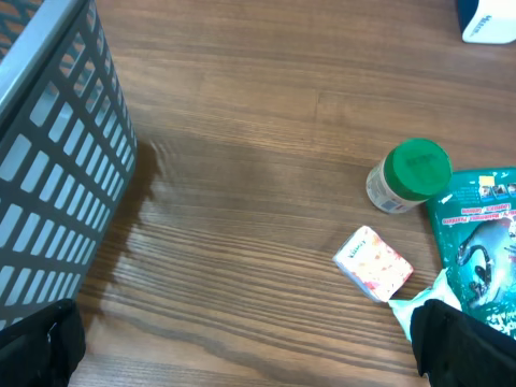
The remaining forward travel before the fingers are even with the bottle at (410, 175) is 27 cm.
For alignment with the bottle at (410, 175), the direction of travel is right.
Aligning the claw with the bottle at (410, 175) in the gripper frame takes 17 cm right and 7 cm down.
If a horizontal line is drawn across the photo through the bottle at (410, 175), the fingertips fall below it.
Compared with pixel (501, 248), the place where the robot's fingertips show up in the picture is lower.
